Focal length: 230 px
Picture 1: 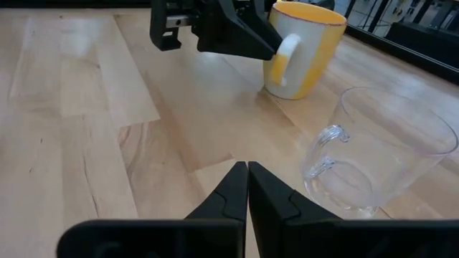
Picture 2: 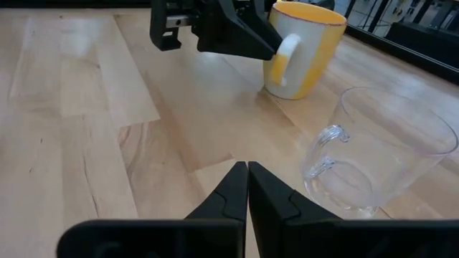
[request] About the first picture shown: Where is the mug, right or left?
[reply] Right
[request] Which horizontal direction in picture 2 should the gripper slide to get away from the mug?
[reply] Left
